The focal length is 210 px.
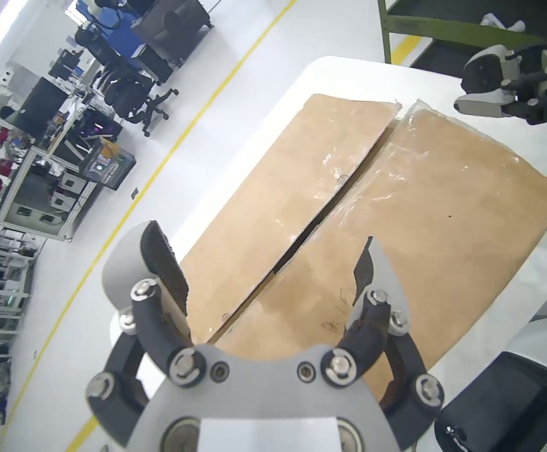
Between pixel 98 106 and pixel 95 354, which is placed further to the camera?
pixel 98 106

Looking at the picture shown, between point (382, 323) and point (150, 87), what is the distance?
3.221 metres

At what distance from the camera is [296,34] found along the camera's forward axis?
1.680 meters

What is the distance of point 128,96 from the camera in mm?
2286

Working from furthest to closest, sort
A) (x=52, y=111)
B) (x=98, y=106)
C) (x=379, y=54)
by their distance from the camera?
1. (x=98, y=106)
2. (x=52, y=111)
3. (x=379, y=54)

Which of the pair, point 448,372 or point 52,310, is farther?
point 52,310

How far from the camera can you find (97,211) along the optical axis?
2.684 m

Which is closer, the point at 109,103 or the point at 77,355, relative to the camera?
the point at 77,355

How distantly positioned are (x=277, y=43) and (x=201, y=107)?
0.945 meters

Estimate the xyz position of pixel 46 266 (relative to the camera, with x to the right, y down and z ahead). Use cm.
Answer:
(-373.3, 63.3, 321.4)

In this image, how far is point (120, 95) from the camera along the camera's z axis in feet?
7.770

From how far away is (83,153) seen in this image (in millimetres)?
2409

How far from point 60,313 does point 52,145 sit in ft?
6.556

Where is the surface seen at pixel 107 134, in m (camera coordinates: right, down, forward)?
(-2.613, -1.551, 3.219)

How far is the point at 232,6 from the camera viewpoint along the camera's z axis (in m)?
2.708

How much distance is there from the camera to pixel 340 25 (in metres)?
1.437

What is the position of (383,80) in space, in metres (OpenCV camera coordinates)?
(0.233, -0.294, 0.388)

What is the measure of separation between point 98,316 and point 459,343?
2516mm

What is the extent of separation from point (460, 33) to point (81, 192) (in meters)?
3.799

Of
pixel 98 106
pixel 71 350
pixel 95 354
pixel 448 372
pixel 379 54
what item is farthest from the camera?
pixel 98 106

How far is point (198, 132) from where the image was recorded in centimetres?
196.9

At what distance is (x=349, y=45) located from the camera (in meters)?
1.318
